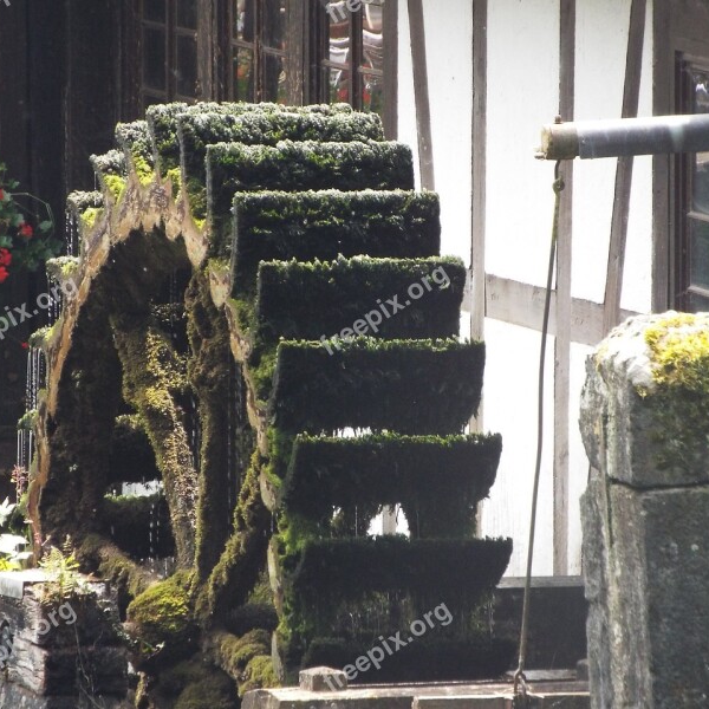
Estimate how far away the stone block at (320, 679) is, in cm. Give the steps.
Opposite edges: (298, 678), (348, 679)
Real size ≈ 12.0 cm
Apparent size = √((348 - 298)² + (679 - 678)²) = 50 px
Focal length ≈ 3440 px
Depth = focal length · real size / apparent size = 3440 · 12.0 / 50 = 825.6 cm
